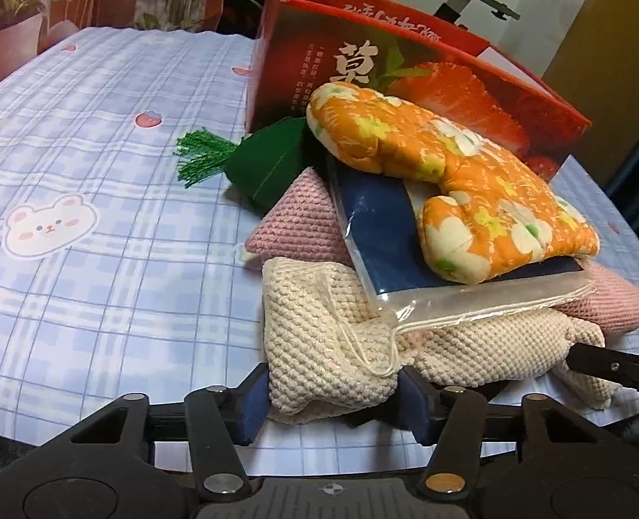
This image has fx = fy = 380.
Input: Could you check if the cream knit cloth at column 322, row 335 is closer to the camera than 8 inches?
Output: yep
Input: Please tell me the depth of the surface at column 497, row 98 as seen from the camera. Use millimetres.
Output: 262 millimetres
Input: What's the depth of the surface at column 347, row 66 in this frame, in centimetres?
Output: 23.8 centimetres
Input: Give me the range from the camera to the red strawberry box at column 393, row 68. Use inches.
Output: 9.5 inches
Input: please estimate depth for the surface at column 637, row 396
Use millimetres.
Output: 221 millimetres
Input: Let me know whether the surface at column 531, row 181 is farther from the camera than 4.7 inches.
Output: yep
